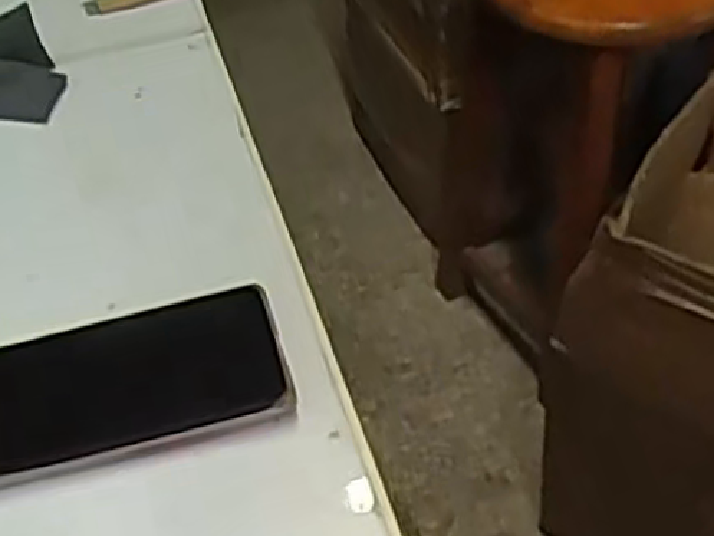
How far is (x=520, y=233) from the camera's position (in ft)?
5.196

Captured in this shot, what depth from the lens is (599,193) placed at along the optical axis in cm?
121.9

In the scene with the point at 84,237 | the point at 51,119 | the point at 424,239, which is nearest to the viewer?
the point at 84,237

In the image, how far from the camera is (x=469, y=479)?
132.8 centimetres

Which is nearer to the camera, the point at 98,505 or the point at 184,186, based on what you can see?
the point at 98,505

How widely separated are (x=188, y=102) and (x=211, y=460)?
0.266 metres

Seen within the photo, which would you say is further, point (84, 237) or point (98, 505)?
point (84, 237)

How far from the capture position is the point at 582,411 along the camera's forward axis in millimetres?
1222

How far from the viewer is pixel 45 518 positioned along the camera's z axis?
0.423 metres

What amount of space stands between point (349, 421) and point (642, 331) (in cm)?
58.0

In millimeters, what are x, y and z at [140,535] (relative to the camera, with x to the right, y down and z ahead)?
(-87, 107, 420)

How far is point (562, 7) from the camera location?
3.484 ft

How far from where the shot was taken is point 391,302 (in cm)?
152.8

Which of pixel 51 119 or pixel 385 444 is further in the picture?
pixel 385 444

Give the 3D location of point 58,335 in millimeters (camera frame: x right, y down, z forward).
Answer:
(-140, 32, 485)

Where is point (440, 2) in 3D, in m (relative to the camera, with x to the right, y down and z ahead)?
(0.098, -0.315, 1.254)

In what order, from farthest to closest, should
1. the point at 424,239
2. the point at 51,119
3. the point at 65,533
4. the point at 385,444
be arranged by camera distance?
the point at 424,239, the point at 385,444, the point at 51,119, the point at 65,533

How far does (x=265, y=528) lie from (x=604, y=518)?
2.935 ft

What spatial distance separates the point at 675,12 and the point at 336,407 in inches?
30.36

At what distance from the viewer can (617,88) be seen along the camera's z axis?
113.3 cm

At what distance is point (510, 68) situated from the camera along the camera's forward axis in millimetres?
1373

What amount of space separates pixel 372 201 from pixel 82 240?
3.659 ft

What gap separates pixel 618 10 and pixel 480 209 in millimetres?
502
